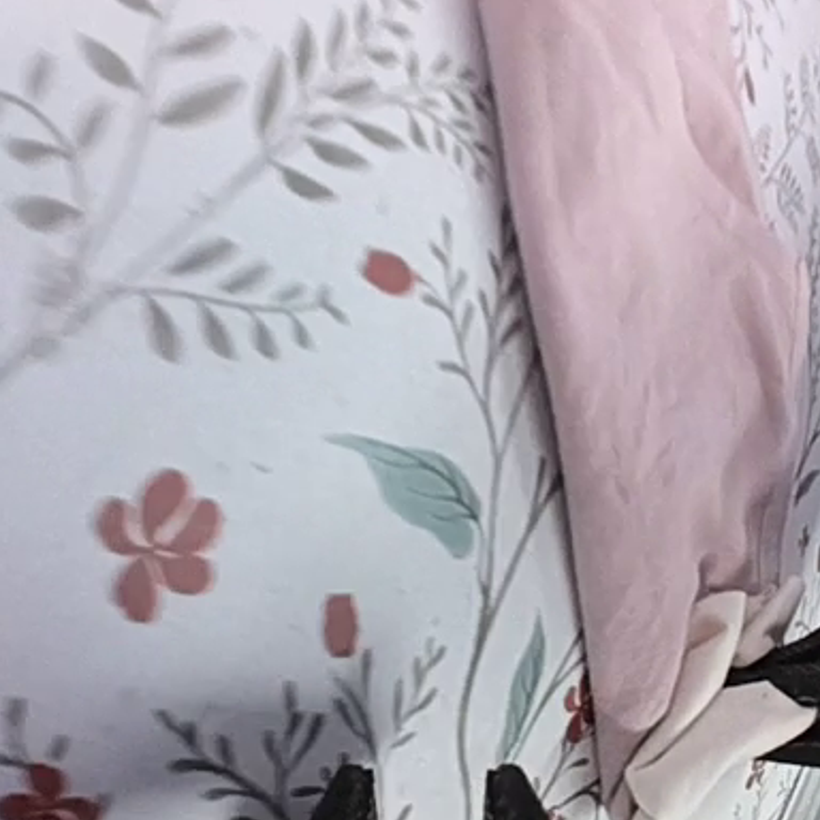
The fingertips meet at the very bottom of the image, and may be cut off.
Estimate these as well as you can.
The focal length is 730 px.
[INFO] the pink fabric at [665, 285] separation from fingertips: 101 mm
